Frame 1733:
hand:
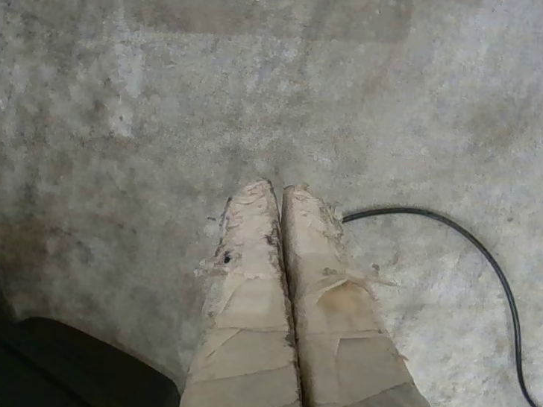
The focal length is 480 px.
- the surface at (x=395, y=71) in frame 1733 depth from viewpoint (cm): 47.9
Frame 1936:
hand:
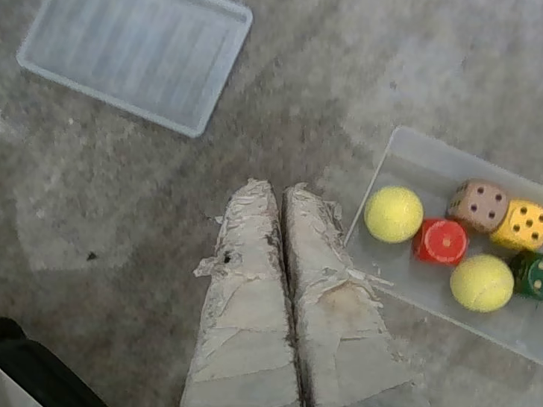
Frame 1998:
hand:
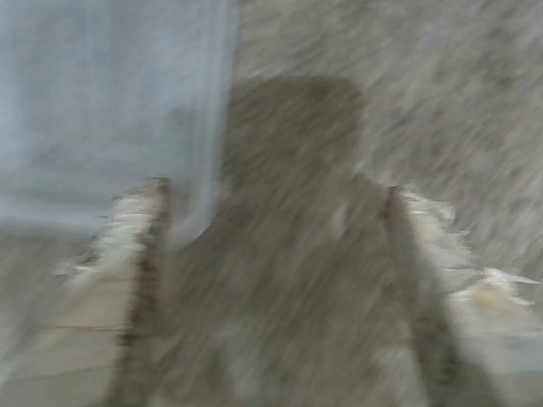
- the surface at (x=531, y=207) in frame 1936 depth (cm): 56.1
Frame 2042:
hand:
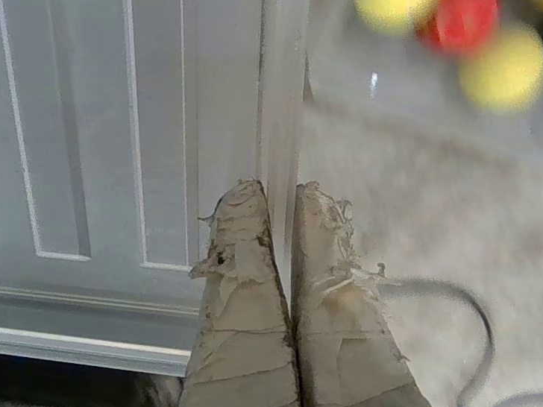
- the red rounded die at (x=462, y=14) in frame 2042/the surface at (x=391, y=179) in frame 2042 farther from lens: surface at (x=391, y=179) in frame 2042
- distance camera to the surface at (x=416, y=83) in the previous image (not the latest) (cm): 17.0
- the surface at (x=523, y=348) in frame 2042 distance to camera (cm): 69.7
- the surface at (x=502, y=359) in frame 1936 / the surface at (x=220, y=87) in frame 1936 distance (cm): 48.8
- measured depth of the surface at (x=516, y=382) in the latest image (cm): 74.5
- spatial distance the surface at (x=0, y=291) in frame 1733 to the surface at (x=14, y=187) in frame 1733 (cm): 12.5
